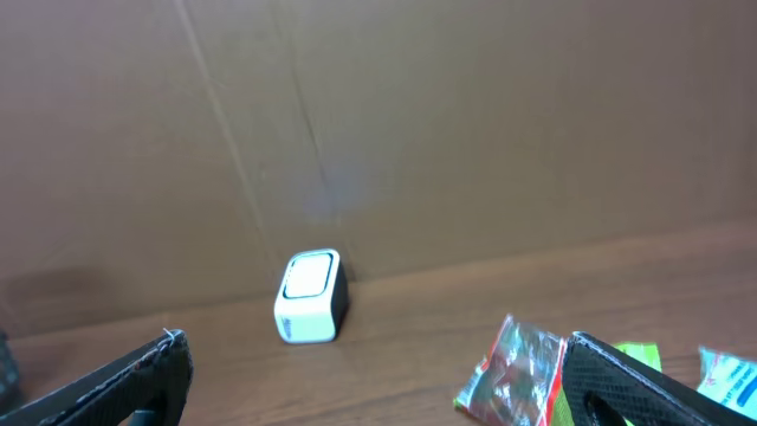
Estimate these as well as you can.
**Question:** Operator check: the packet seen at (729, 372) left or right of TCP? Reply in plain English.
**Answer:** Confirmed: right.

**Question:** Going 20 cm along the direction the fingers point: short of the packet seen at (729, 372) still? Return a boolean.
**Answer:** False

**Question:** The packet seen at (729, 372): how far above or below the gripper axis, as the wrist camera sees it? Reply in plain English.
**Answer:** Roughly 17.9 cm down.

